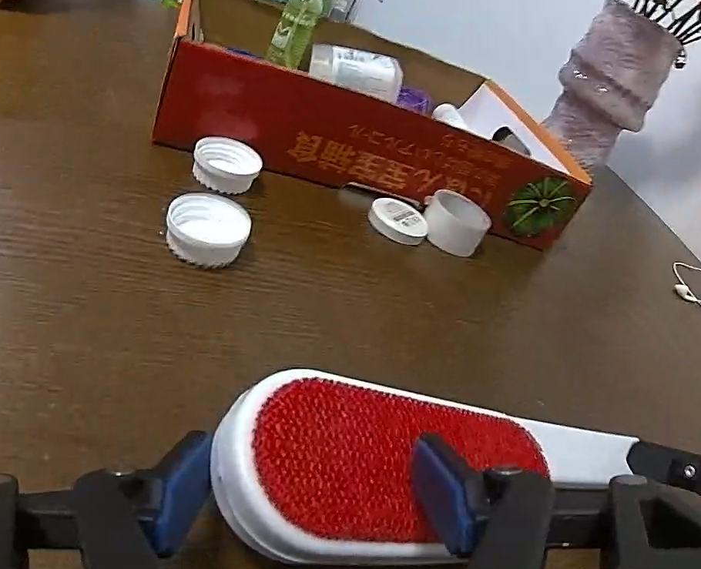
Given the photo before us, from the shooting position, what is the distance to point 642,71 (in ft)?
2.089

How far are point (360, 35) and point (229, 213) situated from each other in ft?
1.101

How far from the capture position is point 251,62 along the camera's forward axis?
0.313 metres

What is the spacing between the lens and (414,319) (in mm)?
309

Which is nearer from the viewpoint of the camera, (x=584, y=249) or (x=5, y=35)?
(x=5, y=35)

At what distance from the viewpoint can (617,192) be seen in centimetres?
79.4

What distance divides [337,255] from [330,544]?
8.49 inches

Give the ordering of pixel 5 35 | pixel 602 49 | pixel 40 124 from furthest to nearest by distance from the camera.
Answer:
pixel 602 49, pixel 5 35, pixel 40 124

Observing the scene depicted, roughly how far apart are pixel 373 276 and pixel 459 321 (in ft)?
0.183

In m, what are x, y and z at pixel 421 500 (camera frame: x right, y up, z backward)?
(0.018, -0.052, -0.131)

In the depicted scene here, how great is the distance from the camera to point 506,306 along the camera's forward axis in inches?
14.40

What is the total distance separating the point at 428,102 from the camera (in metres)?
0.557

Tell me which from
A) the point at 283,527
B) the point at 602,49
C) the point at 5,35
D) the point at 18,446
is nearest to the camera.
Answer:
the point at 283,527

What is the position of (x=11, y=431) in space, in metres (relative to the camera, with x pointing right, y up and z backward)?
(-0.112, -0.049, -0.164)

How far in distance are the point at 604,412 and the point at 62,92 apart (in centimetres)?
41.1

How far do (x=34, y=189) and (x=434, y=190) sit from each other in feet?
0.862

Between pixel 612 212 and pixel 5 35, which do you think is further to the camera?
pixel 612 212

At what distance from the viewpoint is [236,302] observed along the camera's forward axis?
0.260m

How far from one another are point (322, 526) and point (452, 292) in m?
0.240

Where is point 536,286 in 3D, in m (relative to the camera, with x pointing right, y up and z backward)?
(0.136, -0.001, -0.408)

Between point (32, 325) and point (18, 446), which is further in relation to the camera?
point (32, 325)

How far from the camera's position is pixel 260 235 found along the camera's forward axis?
310 millimetres

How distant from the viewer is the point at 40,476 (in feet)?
0.515
